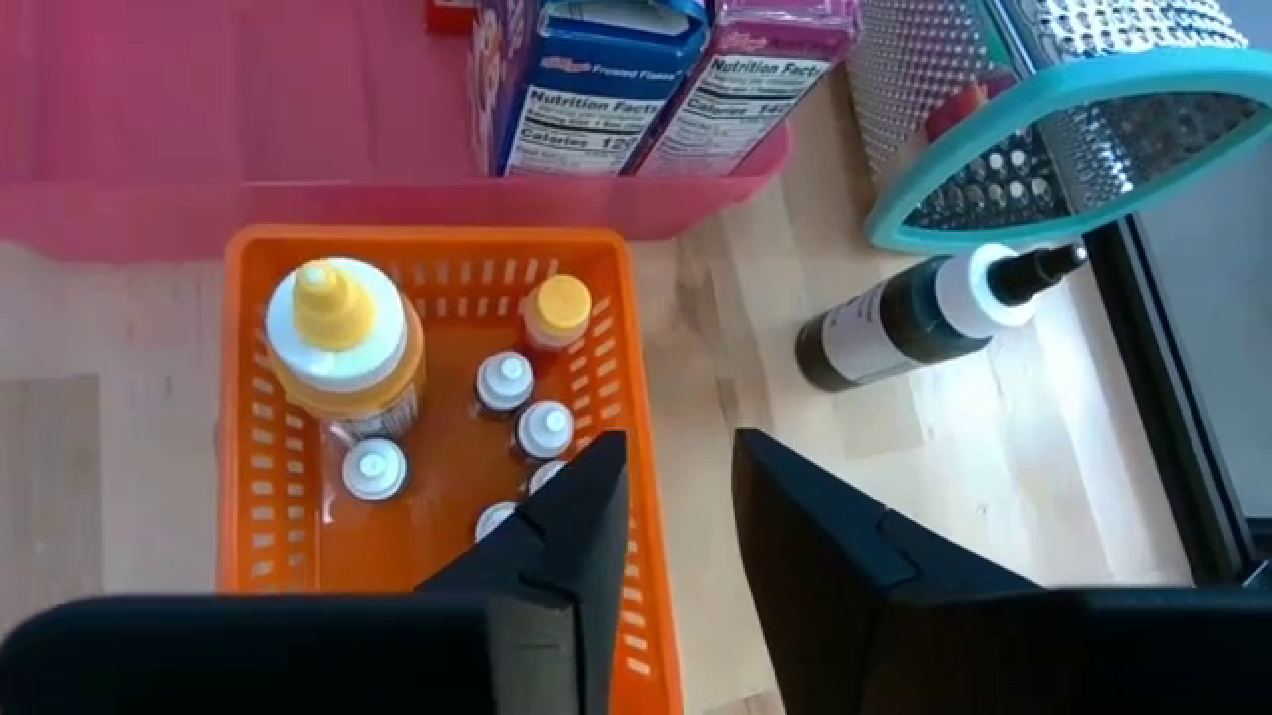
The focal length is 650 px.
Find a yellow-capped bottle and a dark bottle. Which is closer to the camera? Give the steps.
Yellow-capped bottle: pixel (342, 320), depth ≈ 12.5 cm
Dark bottle: pixel (925, 318), depth ≈ 21.0 cm
Compare the depths: 12.5 < 21.0
Answer: yellow-capped bottle
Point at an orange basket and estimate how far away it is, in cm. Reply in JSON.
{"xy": [307, 539], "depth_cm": 20.0}
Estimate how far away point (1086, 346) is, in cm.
33.2
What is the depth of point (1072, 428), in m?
0.316
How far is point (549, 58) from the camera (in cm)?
14.7
